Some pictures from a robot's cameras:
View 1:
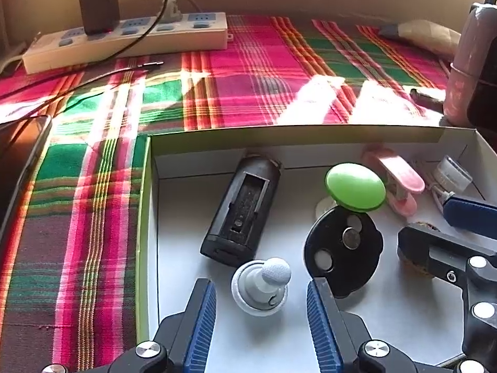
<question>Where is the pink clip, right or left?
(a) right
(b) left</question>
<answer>a</answer>
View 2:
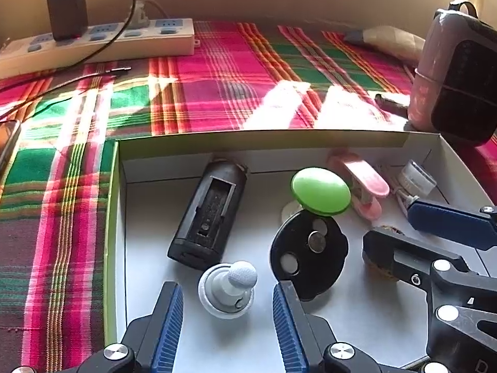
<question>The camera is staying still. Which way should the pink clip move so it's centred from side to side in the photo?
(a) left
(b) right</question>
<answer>a</answer>
